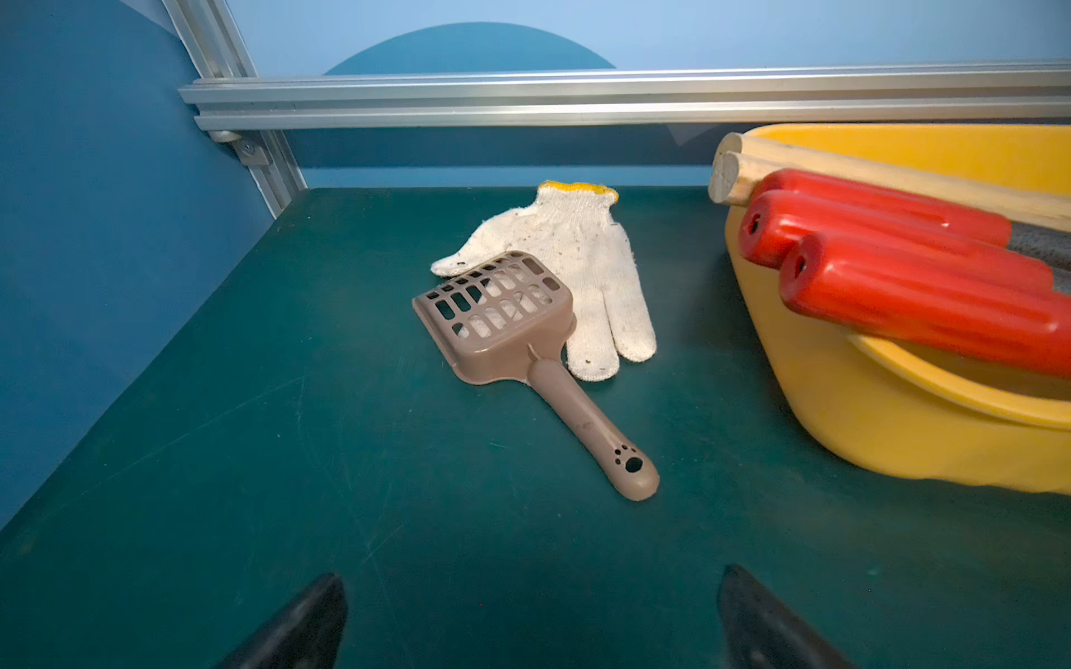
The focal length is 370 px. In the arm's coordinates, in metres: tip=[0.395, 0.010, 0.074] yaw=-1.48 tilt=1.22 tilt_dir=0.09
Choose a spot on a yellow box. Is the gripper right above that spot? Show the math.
Yellow box: at (916, 412)
Spot straight below the gripper: (531, 631)
Offset right in the image ≈ 0.138 m
Offset up in the image ≈ 0.050 m
Image right, in the arm's axes = (cos(yaw), sin(yaw)) = (cos(-1.48), sin(-1.48)) = (0.091, -0.996)
Image up, in the arm's axes = (-sin(yaw), cos(yaw)) = (0.996, 0.091)
Move = offset right · image right + offset up · image up = 0.138 · (0.091, -0.996) + 0.050 · (0.996, 0.091) = (0.062, -0.133) m
Goal = tip + move = (0.395, 0.010) + (0.062, -0.133) = (0.457, -0.123) m
Length of the move = √(0.062² + (-0.133)²) = 0.147 m
Lined up (within 0.02 m)? 0.147 ≥ 0.02, so no
